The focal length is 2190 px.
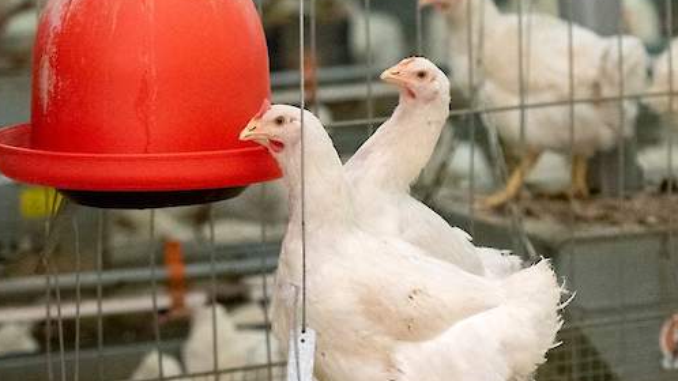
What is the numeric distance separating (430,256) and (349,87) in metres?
2.75

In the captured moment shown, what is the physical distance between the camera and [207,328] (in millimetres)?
5256

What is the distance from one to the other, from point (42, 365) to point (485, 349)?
2.19 m

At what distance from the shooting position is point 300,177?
3.01 meters

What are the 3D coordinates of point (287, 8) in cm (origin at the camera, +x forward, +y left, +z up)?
(626, 15, 52)

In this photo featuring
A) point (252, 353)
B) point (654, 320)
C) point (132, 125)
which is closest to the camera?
point (132, 125)

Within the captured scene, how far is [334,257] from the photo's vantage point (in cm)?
305

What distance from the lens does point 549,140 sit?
4.72 metres

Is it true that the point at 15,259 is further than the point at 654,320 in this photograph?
Yes

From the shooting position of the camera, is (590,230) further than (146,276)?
No

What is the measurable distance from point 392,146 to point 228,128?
0.60 meters

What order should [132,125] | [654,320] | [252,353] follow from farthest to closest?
1. [252,353]
2. [654,320]
3. [132,125]

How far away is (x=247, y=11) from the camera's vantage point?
2744 millimetres

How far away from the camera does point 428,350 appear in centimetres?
306

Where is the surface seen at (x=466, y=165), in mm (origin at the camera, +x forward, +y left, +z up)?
(5654, -328, 65)

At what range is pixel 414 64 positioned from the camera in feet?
10.5

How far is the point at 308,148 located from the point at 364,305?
9.1 inches

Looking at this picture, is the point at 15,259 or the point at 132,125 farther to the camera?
the point at 15,259

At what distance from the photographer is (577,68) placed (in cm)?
458

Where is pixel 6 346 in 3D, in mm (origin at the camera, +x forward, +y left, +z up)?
(5304, 804, -377)

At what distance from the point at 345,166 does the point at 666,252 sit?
1.30 metres

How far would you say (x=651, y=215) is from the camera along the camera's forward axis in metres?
4.55

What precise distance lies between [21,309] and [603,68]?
62.0 inches
